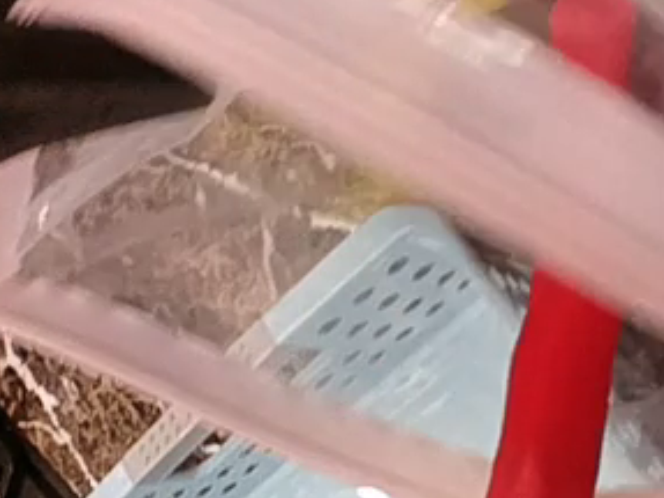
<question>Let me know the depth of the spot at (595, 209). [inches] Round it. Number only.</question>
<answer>3</answer>
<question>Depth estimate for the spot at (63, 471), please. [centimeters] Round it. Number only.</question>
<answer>41</answer>
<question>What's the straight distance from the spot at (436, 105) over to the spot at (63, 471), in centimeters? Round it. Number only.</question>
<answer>40</answer>
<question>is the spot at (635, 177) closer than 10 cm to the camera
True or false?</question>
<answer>true</answer>
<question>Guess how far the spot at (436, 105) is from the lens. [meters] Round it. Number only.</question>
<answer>0.07</answer>
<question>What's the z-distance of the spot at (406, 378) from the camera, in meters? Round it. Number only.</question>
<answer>0.30</answer>
